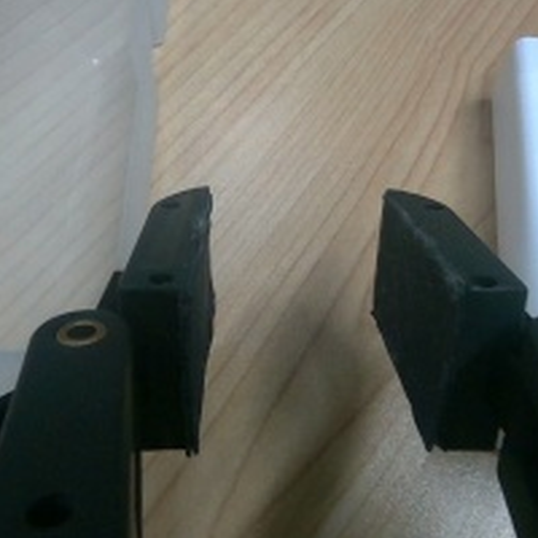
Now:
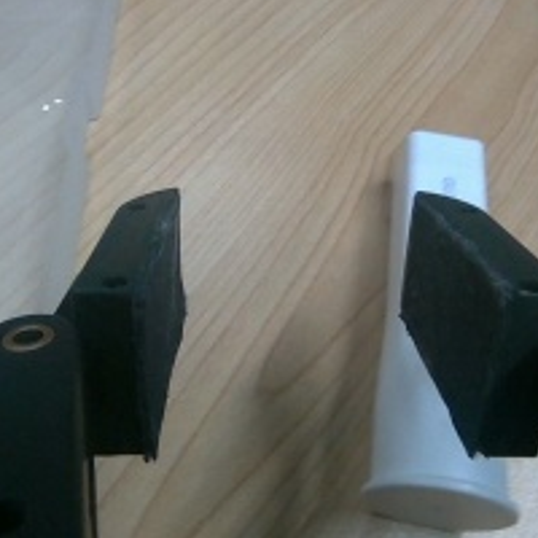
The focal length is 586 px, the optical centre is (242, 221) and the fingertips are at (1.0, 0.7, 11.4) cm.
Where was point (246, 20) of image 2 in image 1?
out of view
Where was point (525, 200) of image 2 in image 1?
out of view
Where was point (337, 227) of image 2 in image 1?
[432, 149]
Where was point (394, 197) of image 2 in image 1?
[495, 116]
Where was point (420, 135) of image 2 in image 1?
[529, 42]
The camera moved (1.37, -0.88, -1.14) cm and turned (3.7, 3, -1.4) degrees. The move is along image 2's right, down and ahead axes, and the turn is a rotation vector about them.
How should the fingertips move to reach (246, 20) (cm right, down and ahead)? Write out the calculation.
Same point in image 1: out of view, so can't triangulate
Depth: about 20.6 cm
Right of the camera = (x - centre x) * depth / focal length = (246 - 242) * 20.6 / 586 = 0.1 cm
Down from the camera = (y - centre y) * depth / focal length = (20 - 221) * 20.6 / 586 = -7.1 cm
From the fingertips = (right, down, depth) - fingertips = (0.1, -7.1, 20.6) - (1.0, 0.7, 11.4) = (-0.9, -7.8, 9.2) cm
Between the fingers? no
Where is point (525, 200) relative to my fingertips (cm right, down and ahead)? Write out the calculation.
Same point in image 1: out of view, so can't triangulate
Depth: about 16.4 cm
Right of the camera = (x - centre x) * depth / focal length = (525 - 242) * 16.4 / 586 = 7.9 cm
Down from the camera = (y - centre y) * depth / focal length = (200 - 221) * 16.4 / 586 = -0.6 cm
From the fingertips = (right, down, depth) - fingertips = (7.9, -0.6, 16.4) - (1.0, 0.7, 11.4) = (6.9, -1.3, 5.0) cm
Between the fingers? no
